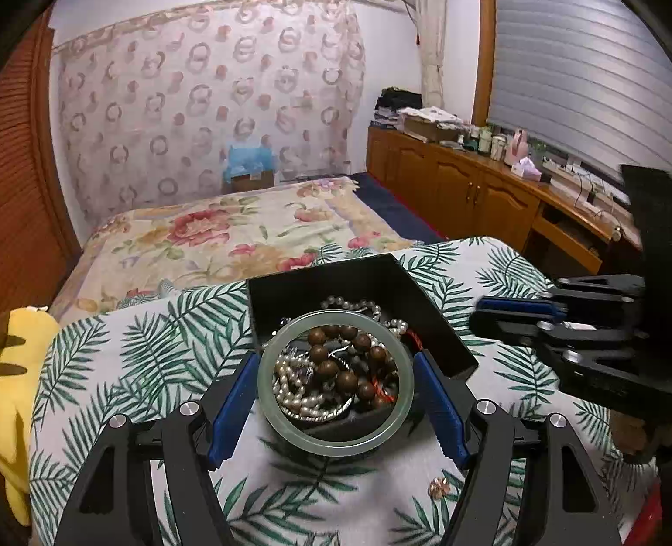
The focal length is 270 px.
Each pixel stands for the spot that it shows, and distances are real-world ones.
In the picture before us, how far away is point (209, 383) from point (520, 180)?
1.417 metres

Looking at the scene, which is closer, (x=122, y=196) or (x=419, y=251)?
(x=419, y=251)

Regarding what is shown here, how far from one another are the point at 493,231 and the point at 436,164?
0.562 metres

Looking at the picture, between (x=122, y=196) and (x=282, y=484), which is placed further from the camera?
(x=122, y=196)

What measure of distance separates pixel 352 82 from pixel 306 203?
4.361ft

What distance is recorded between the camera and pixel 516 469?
0.418 feet

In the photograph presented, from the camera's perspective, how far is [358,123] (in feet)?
6.480

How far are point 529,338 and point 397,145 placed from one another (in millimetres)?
1952

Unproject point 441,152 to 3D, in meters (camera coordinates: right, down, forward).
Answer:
(0.636, -0.742, 1.429)

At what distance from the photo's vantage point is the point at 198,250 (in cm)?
84.0

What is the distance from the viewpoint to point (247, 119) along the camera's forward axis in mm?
1634

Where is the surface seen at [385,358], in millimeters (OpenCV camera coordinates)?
(37, 64, 192)

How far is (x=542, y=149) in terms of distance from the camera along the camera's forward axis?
109.4 cm

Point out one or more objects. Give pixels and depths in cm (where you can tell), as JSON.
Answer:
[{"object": "pale green bangle", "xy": [335, 443]}, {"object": "black box", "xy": [426, 334], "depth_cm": 19.8}]

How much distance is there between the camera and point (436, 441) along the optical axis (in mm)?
157

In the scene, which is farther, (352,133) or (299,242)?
(352,133)

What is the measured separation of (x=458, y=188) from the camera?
1.382m

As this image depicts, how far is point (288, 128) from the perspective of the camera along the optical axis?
5.833 ft
